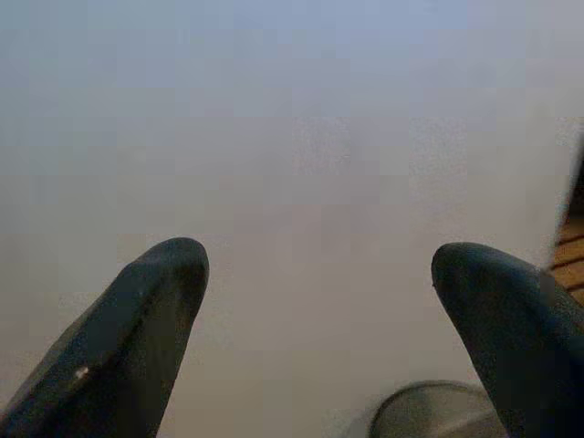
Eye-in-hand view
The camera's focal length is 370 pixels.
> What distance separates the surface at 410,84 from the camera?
Around 39.4cm
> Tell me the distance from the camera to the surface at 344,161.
Around 41.0cm
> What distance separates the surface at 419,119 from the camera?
Around 41.6cm
